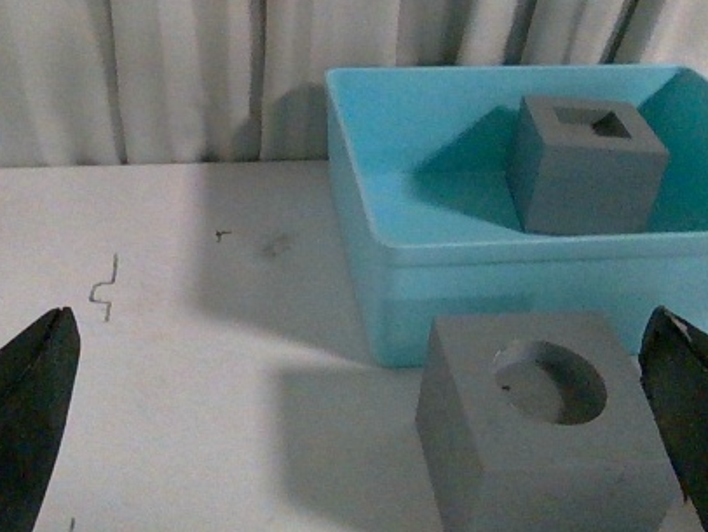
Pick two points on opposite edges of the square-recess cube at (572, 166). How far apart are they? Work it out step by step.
Actual size ≈ 12.0 cm
Edges: (508, 163), (663, 171)
Size in pixels = sqrt((663 - 508)^2 + (171 - 163)^2) = 155 px
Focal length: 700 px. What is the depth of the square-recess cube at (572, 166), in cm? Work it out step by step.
Depth = focal length * actual size / size in pixels = 700 * 12.0 / 155 = 54.2 cm
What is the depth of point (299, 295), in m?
0.490
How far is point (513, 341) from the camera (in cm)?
34.0
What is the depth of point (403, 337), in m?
0.412
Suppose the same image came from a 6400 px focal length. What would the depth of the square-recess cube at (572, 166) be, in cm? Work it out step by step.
Depth = focal length * actual size / size in pixels = 6400 * 12.0 / 155 = 495.5 cm
